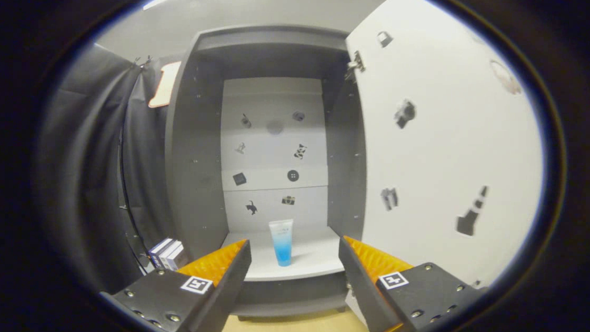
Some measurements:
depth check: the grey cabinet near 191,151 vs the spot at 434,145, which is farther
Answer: The grey cabinet near 191,151.
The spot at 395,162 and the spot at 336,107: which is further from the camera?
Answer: The spot at 336,107.
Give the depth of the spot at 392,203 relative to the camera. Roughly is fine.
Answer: Around 23 cm.
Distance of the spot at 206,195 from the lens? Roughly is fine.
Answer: Around 36 cm.
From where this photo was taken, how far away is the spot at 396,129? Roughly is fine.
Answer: Around 22 cm.
